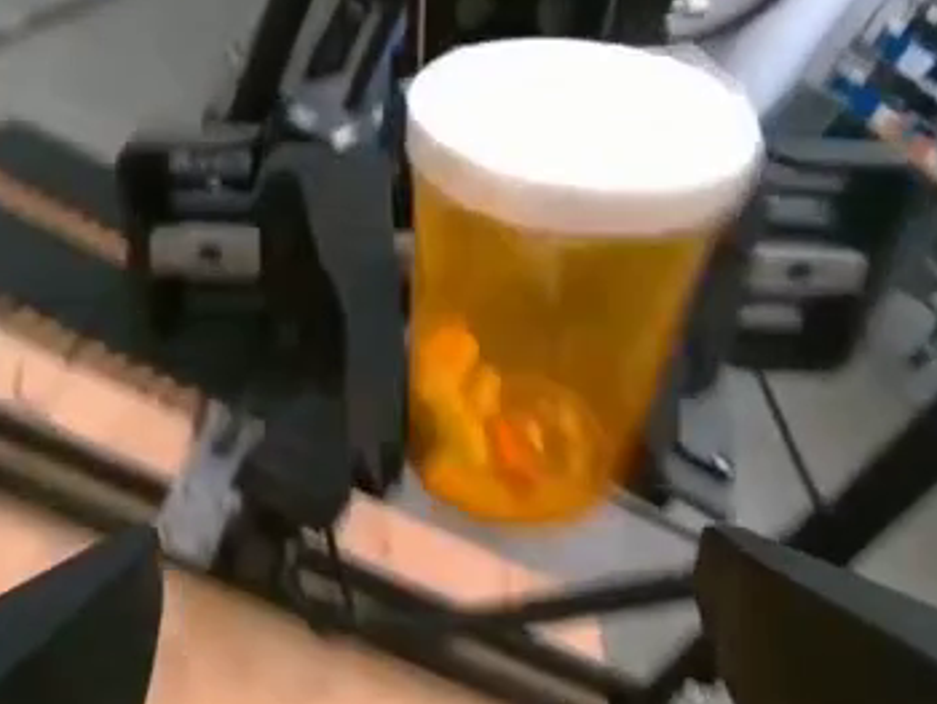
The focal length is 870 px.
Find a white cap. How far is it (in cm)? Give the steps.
Position in the image: (579, 137)
Edge pixels: (408, 136), (761, 136)
Span in the image = 761 - 408 = 353 px
Physical span ≈ 4.6 cm
Distance = focal length × physical span / span in the image = 870 × 4.6 / 353 = 11.3 cm
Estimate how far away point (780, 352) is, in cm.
22.5
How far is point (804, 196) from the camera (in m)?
0.203
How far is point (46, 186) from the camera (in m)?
2.600
